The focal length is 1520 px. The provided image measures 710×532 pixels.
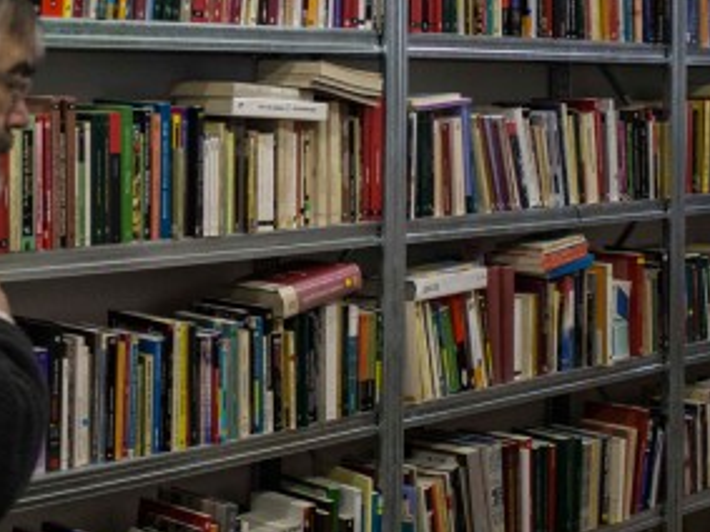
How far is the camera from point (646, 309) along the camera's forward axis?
4.09 m

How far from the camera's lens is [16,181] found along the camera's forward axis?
8.41ft

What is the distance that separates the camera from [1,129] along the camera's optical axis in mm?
1650

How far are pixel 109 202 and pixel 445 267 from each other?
1033mm

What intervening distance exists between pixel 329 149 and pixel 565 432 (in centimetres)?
117

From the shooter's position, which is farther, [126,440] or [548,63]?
[548,63]

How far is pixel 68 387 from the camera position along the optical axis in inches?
105

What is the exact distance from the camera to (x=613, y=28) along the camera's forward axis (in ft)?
12.9

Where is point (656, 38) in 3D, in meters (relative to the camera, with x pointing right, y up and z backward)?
(0.79, 0.60, -4.10)

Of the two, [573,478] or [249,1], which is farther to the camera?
[573,478]

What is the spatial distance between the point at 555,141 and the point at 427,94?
33 centimetres

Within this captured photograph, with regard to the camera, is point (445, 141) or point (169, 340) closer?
point (169, 340)

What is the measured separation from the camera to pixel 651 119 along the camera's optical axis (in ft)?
13.3

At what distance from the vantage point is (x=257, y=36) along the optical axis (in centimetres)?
295

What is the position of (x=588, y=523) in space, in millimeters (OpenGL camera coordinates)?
(584, -647, -3922)

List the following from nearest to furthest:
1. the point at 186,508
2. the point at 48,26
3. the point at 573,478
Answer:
the point at 48,26, the point at 186,508, the point at 573,478

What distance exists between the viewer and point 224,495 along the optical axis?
3437 millimetres

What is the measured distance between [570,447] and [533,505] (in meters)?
0.18

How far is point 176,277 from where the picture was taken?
10.7 feet

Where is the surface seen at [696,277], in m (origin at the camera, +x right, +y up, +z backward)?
(0.93, -0.03, -4.28)

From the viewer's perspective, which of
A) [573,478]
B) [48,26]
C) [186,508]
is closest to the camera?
[48,26]

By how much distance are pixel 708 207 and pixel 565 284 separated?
26.8 inches

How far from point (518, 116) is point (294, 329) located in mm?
869
